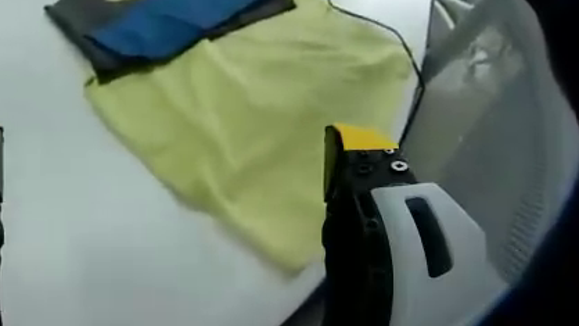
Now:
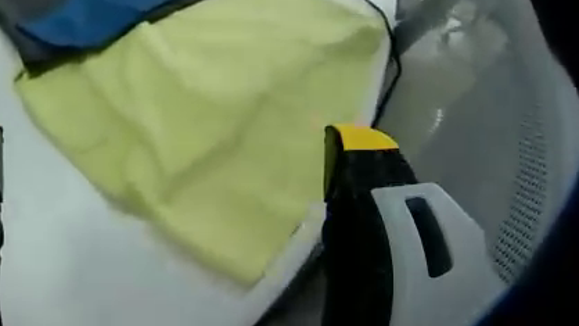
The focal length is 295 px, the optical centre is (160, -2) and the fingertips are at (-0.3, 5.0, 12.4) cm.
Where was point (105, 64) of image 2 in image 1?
[171, 75]
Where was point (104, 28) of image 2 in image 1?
[169, 42]
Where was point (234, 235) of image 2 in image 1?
[286, 229]
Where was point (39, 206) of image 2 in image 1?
[110, 202]
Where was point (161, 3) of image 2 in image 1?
[220, 22]
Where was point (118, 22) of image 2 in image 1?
[182, 38]
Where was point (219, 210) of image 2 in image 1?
[274, 206]
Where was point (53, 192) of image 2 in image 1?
[125, 189]
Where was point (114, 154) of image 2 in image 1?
[182, 157]
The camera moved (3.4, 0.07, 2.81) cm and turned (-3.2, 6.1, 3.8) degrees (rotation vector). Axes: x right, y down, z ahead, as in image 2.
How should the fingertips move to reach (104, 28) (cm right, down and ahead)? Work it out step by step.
Match in image 1: (169, 42)
Lens distortion: small
Corrected for the turn = (169, 42) rotated by (3.2, -6.1, -3.8) degrees = (140, 26)
Parallax in x = 140 - 104 = 36 px
Pixels from centre = 140 - 160 = -20 px
Depth = (focal length * move right - pixels from centre * move ahead) / parallax = (295 * 3.4 - (-20) * 2.81) / 36 = (1003 - (-56.2)) / 36 = 1059.2 / 36 = 29.4 cm
Right of the camera = (x - centre x) * depth / focal length = (104 - 160) * 29.4 / 295 = -5.6 cm
Down from the camera = (y - centre y) * depth / focal length = (28 - (-2)) * 29.4 / 295 = 3.0 cm
From the fingertips = (right, down, depth) - fingertips = (-5.6, 3.0, 29.4) - (-0.3, 5.0, 12.4) = (-5.3, -2.0, 17.0) cm
Is that point where the fingertips would close? no
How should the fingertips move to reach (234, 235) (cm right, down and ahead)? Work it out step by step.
Match in image 1: (286, 229)
Lens distortion: too large to triangulate
Estimated depth: about 13.1 cm
Right of the camera: about 4.4 cm
Down from the camera: about 14.3 cm
From the fingertips = (right, down, depth) - fingertips = (4.4, 14.3, 13.1) - (-0.3, 5.0, 12.4) = (4.7, 9.3, 0.7) cm
Is that point where the fingertips would close? no
